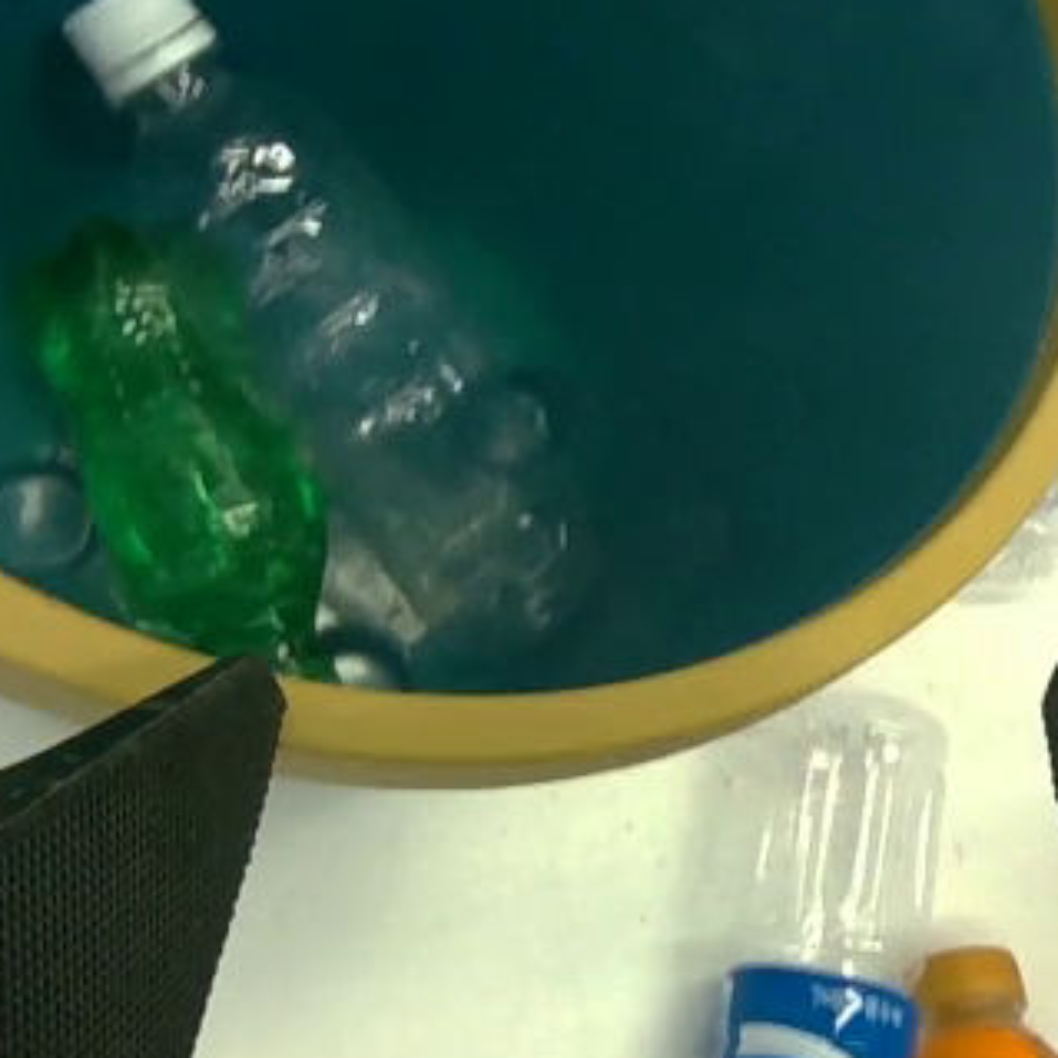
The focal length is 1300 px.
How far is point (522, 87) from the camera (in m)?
0.338
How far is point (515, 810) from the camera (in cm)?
43.3
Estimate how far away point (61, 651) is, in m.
0.156
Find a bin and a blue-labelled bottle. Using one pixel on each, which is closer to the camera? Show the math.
Bin: at (711, 28), depth ≈ 31.5 cm
Blue-labelled bottle: at (837, 787), depth ≈ 48.9 cm
Depths: 31.5 < 48.9
Closer to the camera: bin
